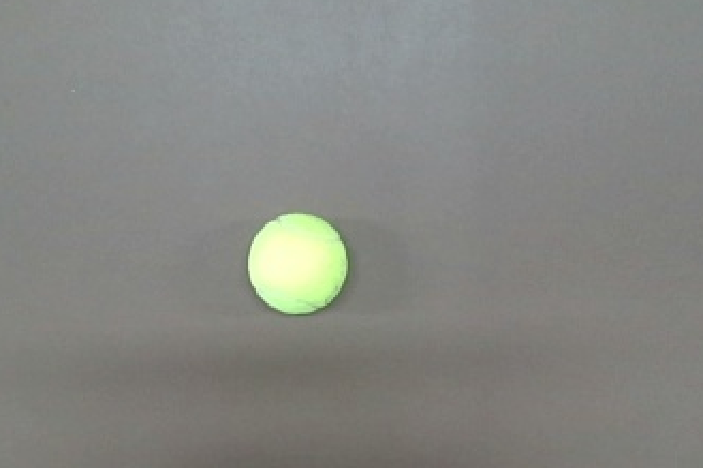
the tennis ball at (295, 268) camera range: 0.529 m
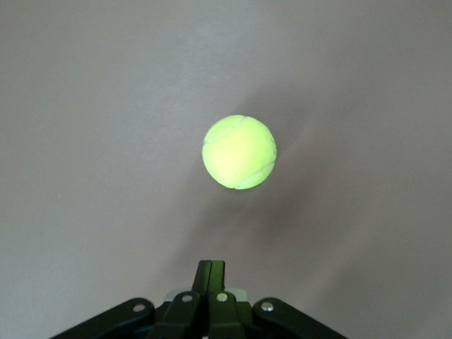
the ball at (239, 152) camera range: 0.225 m
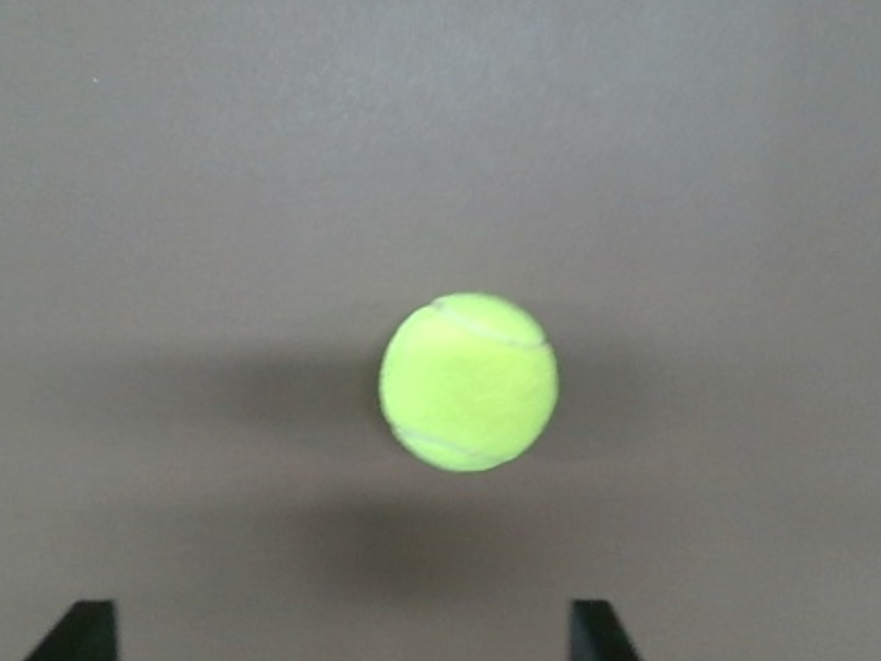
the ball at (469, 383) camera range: 0.284 m
